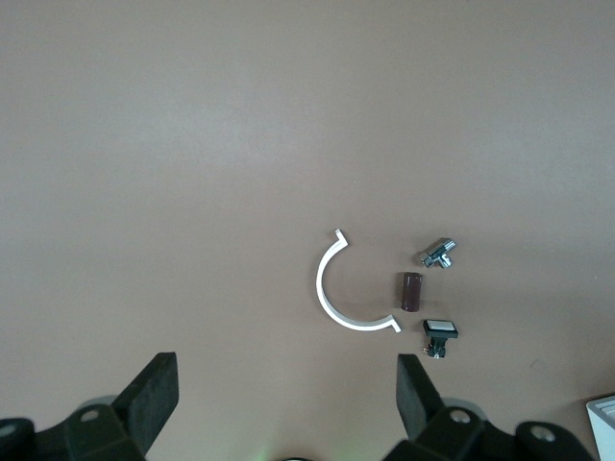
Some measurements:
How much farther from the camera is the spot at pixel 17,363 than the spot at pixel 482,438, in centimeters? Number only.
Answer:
61
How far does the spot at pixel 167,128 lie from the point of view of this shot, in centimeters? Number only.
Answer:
62
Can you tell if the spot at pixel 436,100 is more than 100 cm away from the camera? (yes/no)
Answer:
no
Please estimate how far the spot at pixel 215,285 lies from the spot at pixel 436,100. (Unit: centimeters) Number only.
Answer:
48
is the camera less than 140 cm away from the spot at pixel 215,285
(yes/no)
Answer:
yes
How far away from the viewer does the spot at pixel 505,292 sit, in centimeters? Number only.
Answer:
63
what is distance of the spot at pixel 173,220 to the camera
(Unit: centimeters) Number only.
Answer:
64
